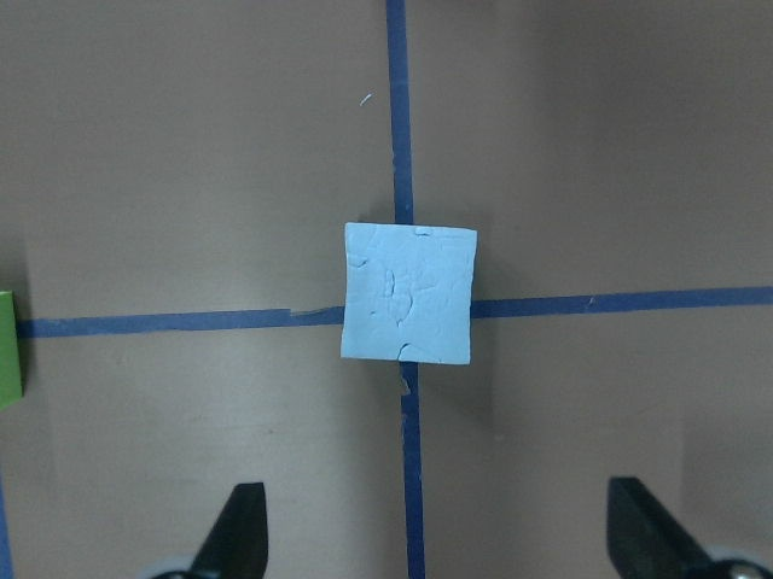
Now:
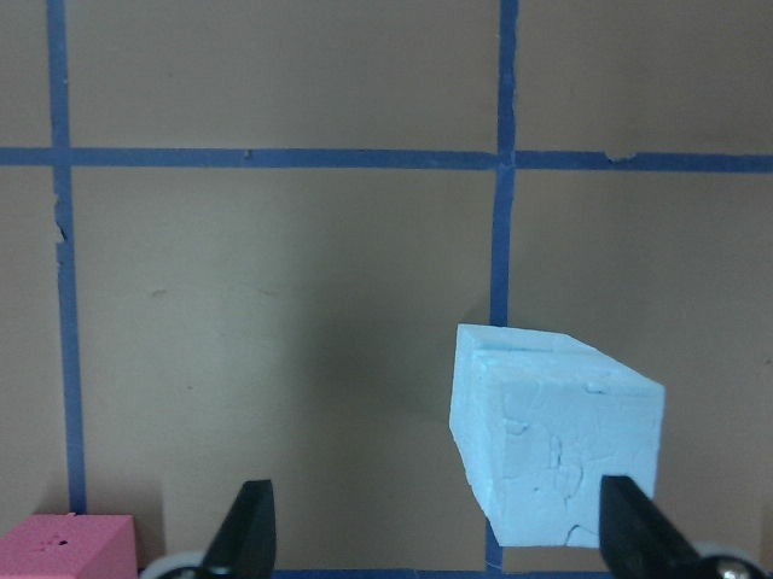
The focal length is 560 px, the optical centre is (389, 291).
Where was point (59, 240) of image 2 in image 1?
[405, 391]
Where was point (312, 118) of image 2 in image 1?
[656, 261]
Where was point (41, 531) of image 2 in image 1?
out of view
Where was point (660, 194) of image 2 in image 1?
out of view
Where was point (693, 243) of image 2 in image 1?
out of view
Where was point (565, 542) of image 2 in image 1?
moved
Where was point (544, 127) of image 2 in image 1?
out of view
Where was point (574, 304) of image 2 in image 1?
out of view
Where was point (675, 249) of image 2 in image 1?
out of view
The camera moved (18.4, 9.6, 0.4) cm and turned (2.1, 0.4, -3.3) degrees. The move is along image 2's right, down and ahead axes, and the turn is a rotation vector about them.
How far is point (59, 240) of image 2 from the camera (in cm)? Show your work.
Same point in image 1: (405, 391)
Lens distortion: small
With the camera's turn undone = (405, 391) rotated by (-2.1, -0.4, 3.3) degrees = (395, 413)
Shift in x = 395 - 59 = 336 px
Pixels from centre = 395 - 389 = 6 px
Depth = (focal length * move right - pixels from centre * move ahead) / shift = (560 * 18.4 - 6 * 0.4) / 336 = (10304 - 2.4) / 336 = 10301.6 / 336 = 30.7 cm
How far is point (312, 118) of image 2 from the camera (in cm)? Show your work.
Same point in image 1: (656, 261)
Lens distortion: small
With the camera's turn undone = (656, 261) rotated by (-2.1, -0.4, 3.3) degrees = (652, 297)
Shift in x = 652 - 312 = 340 px
Pixels from centre = 652 - 389 = 263 px
Depth = (focal length * move right - pixels from centre * move ahead) / shift = (560 * 18.4 - 263 * 0.4) / 340 = (10304 - 105.2) / 340 = 10198.8 / 340 = 30.0 cm
